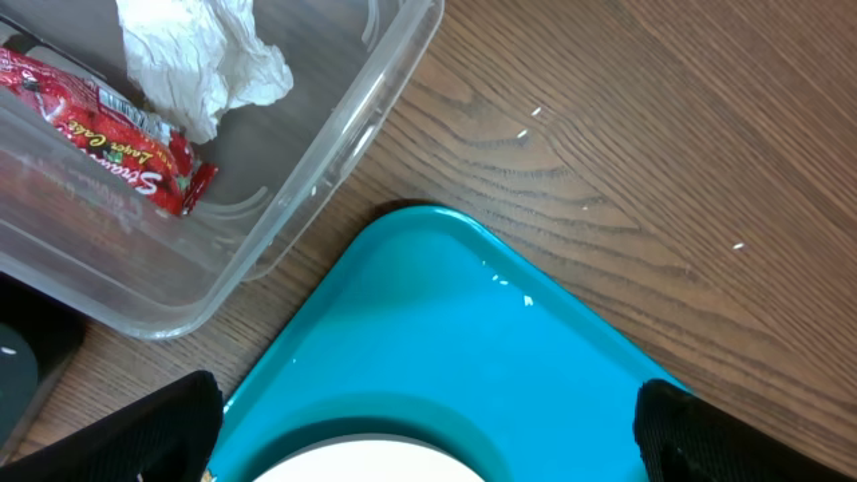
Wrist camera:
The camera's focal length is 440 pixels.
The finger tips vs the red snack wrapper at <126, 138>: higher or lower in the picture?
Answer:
lower
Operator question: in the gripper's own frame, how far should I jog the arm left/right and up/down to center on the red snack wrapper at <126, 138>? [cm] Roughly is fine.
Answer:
left: 14 / up: 3
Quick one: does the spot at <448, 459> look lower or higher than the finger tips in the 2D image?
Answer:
lower
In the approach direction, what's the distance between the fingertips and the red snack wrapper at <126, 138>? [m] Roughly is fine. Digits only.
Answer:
0.12
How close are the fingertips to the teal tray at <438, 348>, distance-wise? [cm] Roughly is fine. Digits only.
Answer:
17
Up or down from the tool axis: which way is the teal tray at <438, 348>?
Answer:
down
